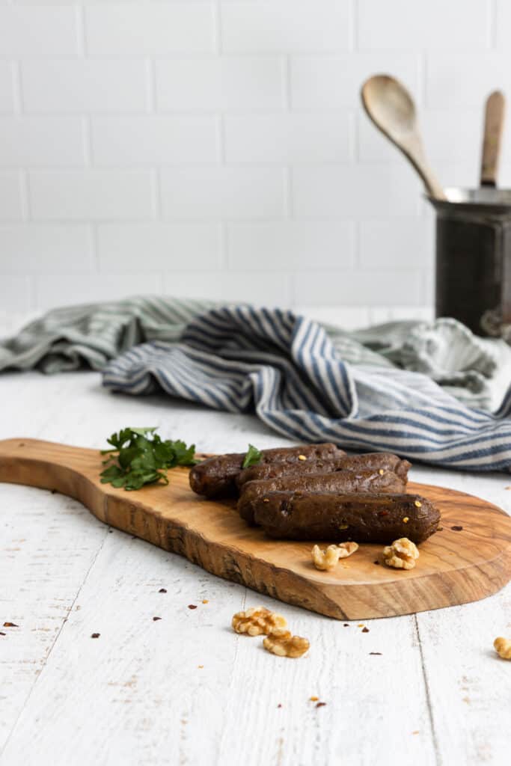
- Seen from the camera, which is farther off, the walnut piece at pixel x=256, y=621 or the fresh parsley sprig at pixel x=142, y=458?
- The fresh parsley sprig.
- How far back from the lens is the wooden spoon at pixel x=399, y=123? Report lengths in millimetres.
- About 1496 mm.
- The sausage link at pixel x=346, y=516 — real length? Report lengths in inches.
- About 4 in.
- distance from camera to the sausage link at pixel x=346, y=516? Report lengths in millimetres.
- About 842 mm.
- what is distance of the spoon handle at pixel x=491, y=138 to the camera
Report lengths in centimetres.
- About 150 cm.
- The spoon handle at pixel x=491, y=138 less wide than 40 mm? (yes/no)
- Yes.
